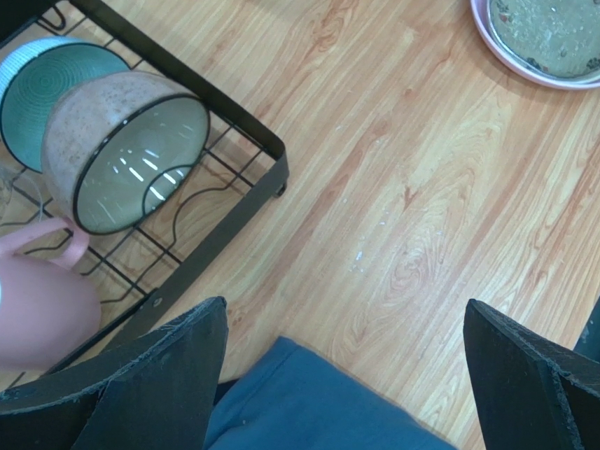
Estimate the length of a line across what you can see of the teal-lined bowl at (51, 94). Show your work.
Actual size ≈ 9.2 cm
Opposite edges: (1, 138), (87, 41)
Apparent size = √((87 − 1)² + (138 − 41)²) = 130 px
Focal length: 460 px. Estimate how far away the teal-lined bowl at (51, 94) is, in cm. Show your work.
Depth = focal length × actual size ÷ apparent size = 460 × 9.2 ÷ 130 = 32.6 cm
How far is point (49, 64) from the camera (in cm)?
31.5
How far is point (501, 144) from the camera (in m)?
0.45
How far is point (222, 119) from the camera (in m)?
0.43
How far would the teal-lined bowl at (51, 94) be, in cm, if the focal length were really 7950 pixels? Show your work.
Depth = focal length × actual size ÷ apparent size = 7950 × 9.2 ÷ 130 = 562.6 cm
